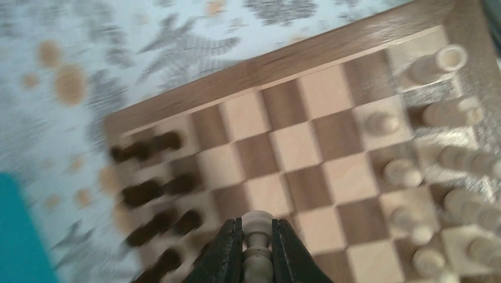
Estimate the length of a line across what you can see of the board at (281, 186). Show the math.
Real size ≈ 26.1 cm
Endpoints: (131, 218), (484, 145)
Apparent size = √((484 − 131)² + (218 − 145)²) = 360 px
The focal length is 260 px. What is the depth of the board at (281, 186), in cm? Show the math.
Depth = focal length × real size / apparent size = 260 × 26.1 / 360 = 18.9 cm
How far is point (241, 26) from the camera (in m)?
0.211
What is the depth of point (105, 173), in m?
0.252
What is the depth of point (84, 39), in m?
0.249
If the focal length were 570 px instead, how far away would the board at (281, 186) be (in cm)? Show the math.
Depth = focal length × real size / apparent size = 570 × 26.1 / 360 = 41.3 cm
